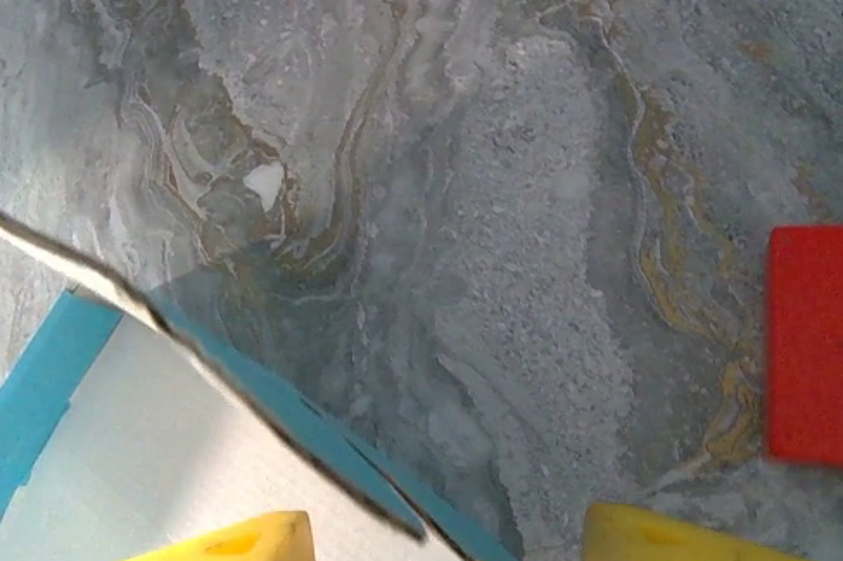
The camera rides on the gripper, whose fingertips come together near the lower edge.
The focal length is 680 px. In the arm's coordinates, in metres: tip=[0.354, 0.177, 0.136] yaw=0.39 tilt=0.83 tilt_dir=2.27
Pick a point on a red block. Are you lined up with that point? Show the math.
Red block: at (836, 378)
Going straight down, the gripper lands at: (576, 528)
Offset right in the picture ≈ 0.070 m
Offset up in the picture ≈ 0.033 m
Picture right, in the arm's axes = (cos(yaw), sin(yaw)) = (cos(0.39), sin(0.39)) = (0.925, 0.380)
Picture up, in the arm's axes = (-sin(yaw), cos(yaw)) = (-0.380, 0.925)
Move = offset right · picture right + offset up · picture up = 0.070 · (0.925, 0.380) + 0.033 · (-0.380, 0.925) = (0.052, 0.057) m
New position = tip + move = (0.354, 0.177) + (0.052, 0.057) = (0.406, 0.234) m
Length of the move = √(0.052² + 0.057²) = 0.077 m
Lined up (within 0.02 m)? 0.077 ≥ 0.02, so no
